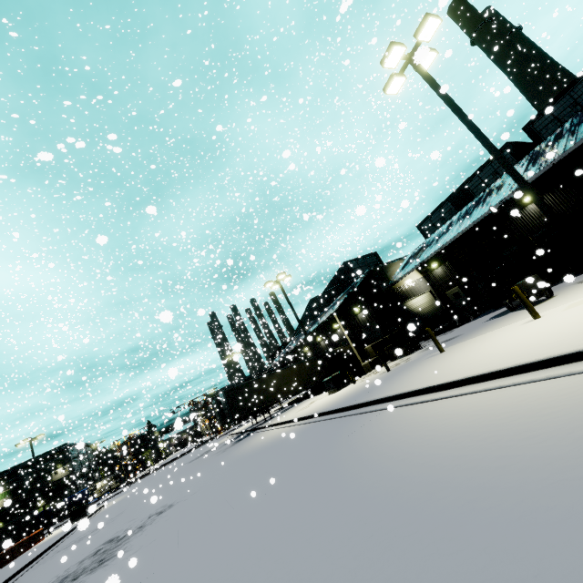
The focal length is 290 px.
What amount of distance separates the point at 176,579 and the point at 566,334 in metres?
9.02

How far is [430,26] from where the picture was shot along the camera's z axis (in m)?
9.55

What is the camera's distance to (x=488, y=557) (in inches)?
96.3

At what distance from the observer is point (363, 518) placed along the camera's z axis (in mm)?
3977

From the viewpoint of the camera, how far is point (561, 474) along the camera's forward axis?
293cm

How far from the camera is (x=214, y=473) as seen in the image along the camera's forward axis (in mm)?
15008

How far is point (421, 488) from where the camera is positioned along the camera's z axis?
155 inches

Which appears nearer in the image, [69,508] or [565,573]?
[565,573]

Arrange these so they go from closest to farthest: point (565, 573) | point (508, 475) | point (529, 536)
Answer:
1. point (565, 573)
2. point (529, 536)
3. point (508, 475)

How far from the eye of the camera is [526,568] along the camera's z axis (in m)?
2.20

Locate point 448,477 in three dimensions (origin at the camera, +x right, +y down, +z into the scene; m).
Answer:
(2.09, 2.47, 3.87)

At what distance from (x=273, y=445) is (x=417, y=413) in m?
8.70

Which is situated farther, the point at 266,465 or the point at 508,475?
the point at 266,465

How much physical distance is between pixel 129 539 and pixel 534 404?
42.8ft

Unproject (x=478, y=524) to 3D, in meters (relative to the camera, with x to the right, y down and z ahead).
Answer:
(1.83, 2.28, 2.85)

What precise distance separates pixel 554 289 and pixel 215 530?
60.5ft

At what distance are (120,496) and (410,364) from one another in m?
40.4

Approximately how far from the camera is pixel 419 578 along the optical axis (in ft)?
8.52

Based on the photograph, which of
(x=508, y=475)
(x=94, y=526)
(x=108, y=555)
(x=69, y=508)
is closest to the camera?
(x=508, y=475)

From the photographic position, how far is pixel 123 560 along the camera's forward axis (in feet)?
26.5

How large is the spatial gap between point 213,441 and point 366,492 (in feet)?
180

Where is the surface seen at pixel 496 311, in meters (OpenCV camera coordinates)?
(13.55, 1.30, 19.31)
